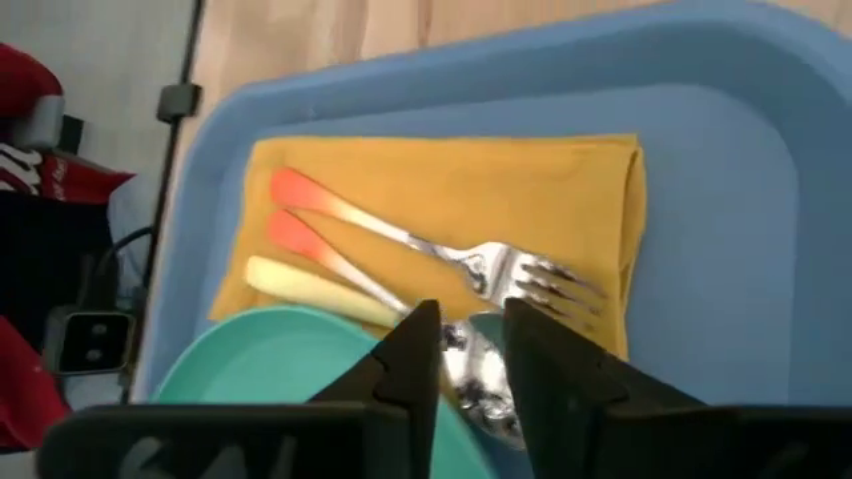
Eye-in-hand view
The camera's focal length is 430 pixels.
Operator: I need the spoon at pixel 474,367 at the cutlery handles at pixel 294,236. Do I move it left or right in the picture?
Robot: Left
Operator: In the picture, would the cutlery handles at pixel 294,236 be moved right or left to get to the fork at pixel 493,260?
Robot: Right
Operator: camera-relative depth of the cutlery handles at pixel 294,236 versus the spoon at pixel 474,367: closer or farther?
Robot: Farther
Operator: Does going left move the gripper toward the yellow napkin at pixel 400,173? (yes/no)
Robot: Yes
Operator: Considering only the image's vertical axis, to reach the spoon at pixel 474,367, which way does the cutlery handles at pixel 294,236 need to move?
Robot: Down
Operator: With respect to the picture, does the spoon at pixel 474,367 head down or up to reach the fork at pixel 493,260?
Robot: Up
Operator: To narrow the gap to the yellow napkin at pixel 400,173, which vertical direction should the gripper move in the picture?
Robot: Up
